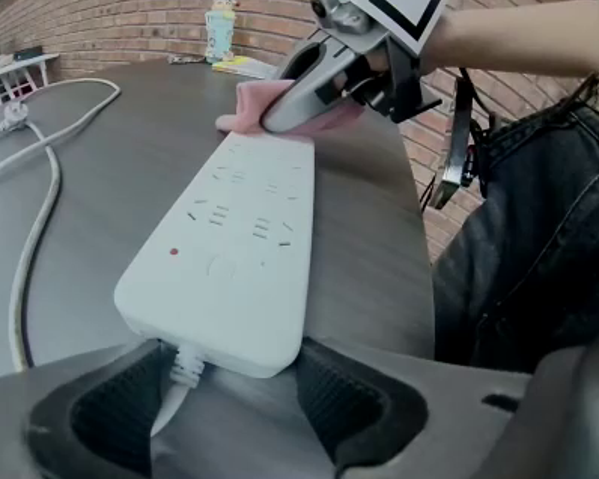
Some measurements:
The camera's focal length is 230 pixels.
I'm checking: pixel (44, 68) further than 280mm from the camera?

Yes

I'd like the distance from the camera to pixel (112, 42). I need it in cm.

About 65.7cm

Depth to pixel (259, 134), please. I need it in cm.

About 20.9cm

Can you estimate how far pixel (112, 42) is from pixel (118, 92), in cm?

About 101.2cm

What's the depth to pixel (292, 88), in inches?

About 7.2in

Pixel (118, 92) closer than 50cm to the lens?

Yes

